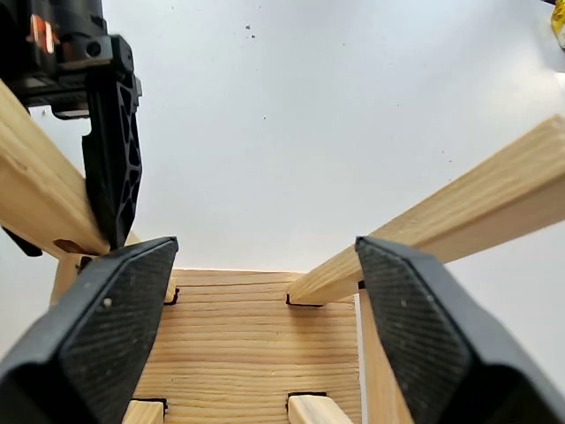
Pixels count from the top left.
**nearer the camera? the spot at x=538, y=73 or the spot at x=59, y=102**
The spot at x=59, y=102.

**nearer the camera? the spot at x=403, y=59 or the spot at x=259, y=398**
The spot at x=259, y=398.

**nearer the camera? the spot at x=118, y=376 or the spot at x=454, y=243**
The spot at x=118, y=376.

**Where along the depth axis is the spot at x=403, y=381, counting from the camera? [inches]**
2.8 inches.

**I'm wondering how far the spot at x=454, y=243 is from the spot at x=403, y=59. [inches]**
14.8 inches.

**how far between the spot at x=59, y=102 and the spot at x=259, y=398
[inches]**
9.4 inches.

